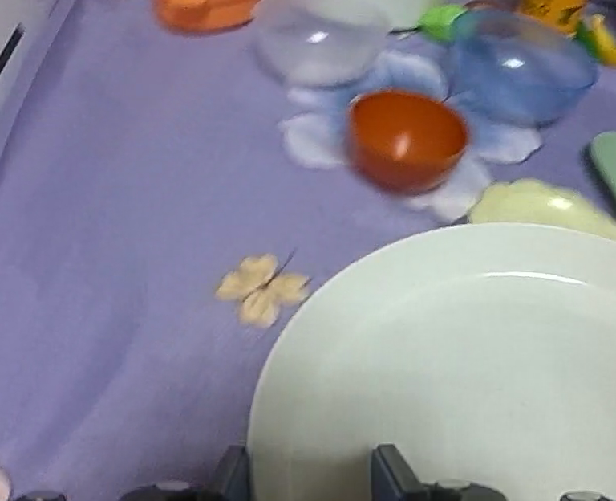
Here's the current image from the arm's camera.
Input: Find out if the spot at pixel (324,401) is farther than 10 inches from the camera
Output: Nope.
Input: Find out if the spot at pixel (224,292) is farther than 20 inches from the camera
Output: Nope.
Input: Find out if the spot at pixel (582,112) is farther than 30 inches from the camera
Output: Nope.
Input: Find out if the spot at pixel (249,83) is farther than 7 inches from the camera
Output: Yep.
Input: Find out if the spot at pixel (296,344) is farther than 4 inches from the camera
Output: Yep.
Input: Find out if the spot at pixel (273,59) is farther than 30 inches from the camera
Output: Nope.
